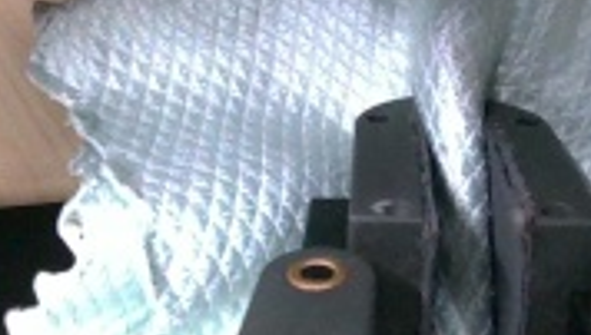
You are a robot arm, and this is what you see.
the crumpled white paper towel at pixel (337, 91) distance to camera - 10.1cm
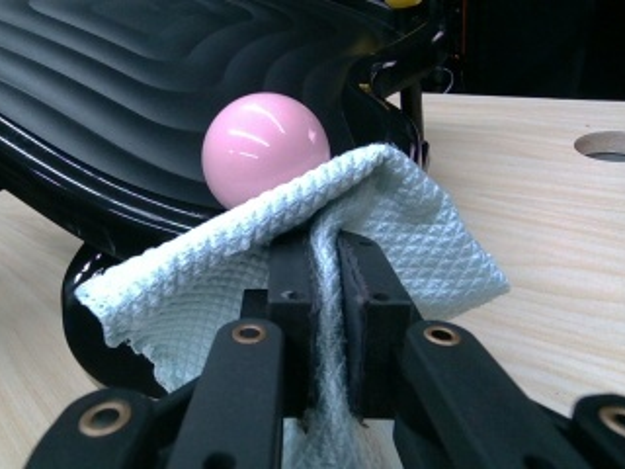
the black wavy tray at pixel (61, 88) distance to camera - 15.4cm
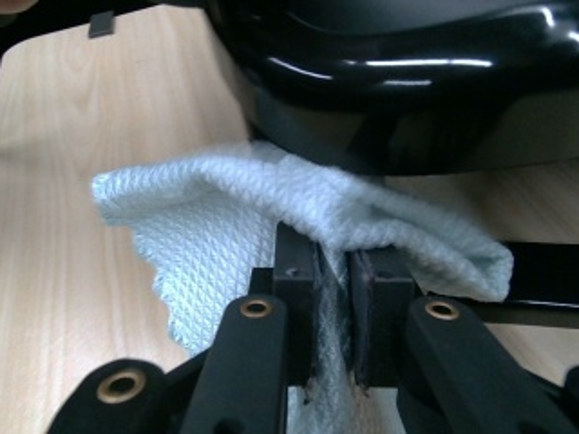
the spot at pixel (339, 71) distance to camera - 8.9cm
